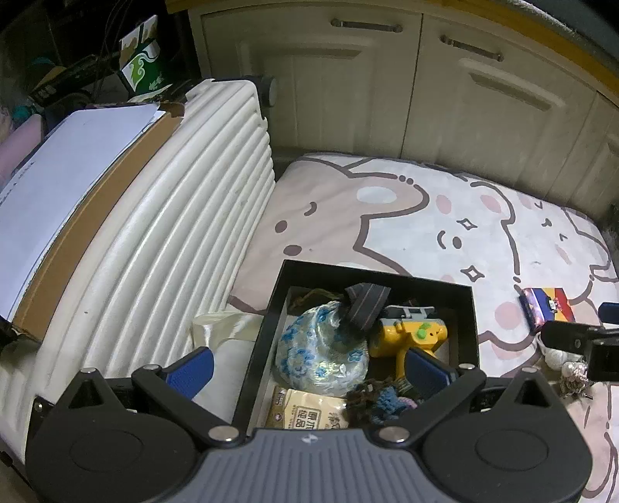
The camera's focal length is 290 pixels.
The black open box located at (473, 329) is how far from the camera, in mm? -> I'd say 239 mm.
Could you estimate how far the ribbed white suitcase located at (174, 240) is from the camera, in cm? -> It's roughly 23.1 cm from the lens.
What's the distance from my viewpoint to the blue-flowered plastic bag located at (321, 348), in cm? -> That's 27.7 cm.
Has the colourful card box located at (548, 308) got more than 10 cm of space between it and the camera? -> Yes.
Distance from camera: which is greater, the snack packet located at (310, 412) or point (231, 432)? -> Looks like the snack packet located at (310, 412).
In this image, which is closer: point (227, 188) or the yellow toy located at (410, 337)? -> The yellow toy located at (410, 337), by the look of it.
